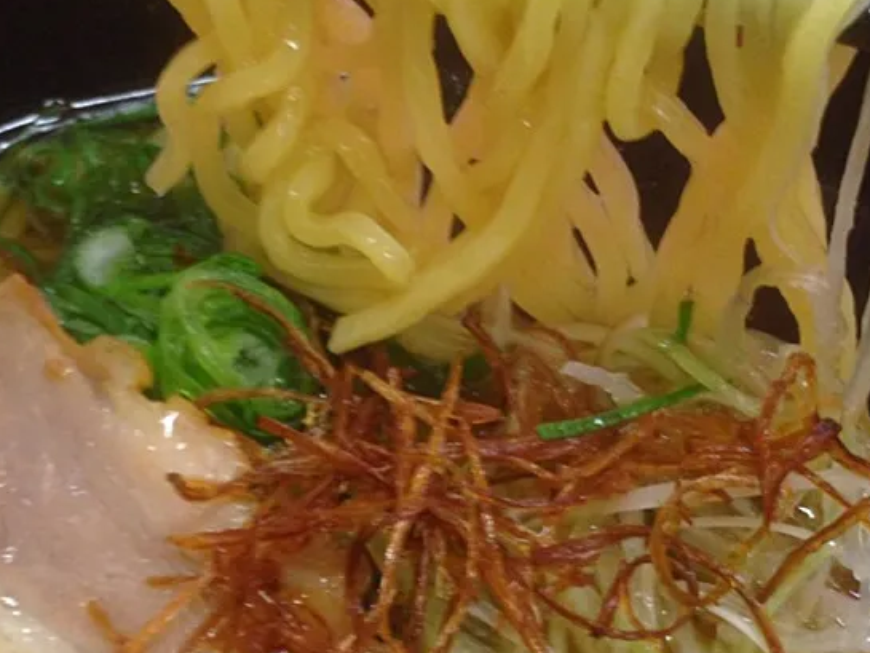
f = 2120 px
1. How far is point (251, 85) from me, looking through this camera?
21.2 cm
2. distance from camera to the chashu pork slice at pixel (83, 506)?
22.1 cm
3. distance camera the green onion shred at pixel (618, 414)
21.6 cm
